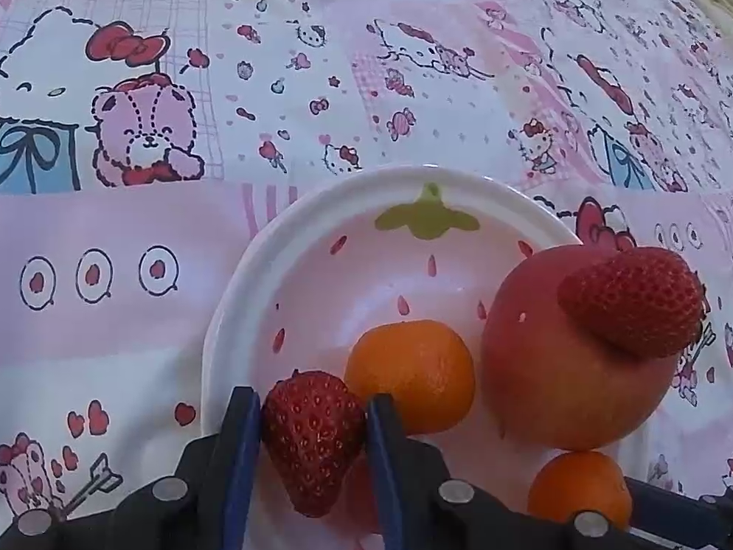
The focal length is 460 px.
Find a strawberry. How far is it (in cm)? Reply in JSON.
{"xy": [313, 424], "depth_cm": 11.4}
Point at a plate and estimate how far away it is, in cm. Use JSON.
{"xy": [387, 245], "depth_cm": 18.4}
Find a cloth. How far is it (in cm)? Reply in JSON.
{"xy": [133, 38], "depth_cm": 18.8}
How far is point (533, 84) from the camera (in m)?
0.233
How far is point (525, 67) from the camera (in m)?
0.239
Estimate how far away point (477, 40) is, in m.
0.248
